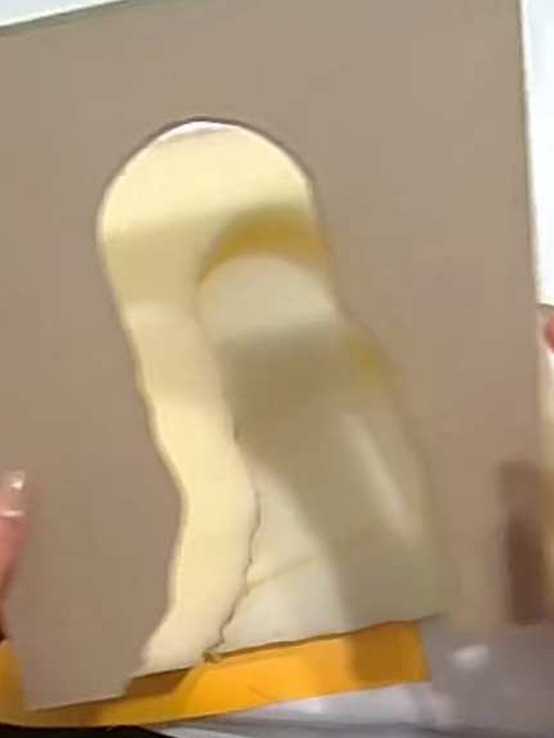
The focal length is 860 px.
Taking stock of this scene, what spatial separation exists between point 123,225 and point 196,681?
0.639 ft

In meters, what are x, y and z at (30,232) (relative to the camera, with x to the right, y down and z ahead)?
(-0.075, -0.040, 0.265)

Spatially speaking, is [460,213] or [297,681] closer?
[460,213]

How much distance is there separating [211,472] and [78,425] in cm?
7.3

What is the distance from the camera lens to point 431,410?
0.939 ft

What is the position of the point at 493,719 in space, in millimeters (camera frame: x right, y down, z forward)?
(95, 153, 367)

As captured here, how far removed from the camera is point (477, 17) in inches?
10.82

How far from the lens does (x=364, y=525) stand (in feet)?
1.20

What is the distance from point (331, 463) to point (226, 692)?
11.1 cm

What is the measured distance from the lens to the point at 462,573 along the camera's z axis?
0.957 feet

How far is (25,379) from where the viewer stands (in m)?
0.27

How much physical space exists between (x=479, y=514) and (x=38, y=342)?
6.03 inches

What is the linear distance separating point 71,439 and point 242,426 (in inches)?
4.37

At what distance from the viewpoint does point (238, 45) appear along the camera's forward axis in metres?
0.27

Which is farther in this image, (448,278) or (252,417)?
(252,417)

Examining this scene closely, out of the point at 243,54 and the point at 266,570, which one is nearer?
the point at 243,54

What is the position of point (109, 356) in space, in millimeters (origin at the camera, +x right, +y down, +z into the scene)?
(-53, -3, 272)

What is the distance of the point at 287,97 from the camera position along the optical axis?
27.3cm

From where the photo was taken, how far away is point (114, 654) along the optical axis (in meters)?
0.27

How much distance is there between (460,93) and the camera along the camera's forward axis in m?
0.28
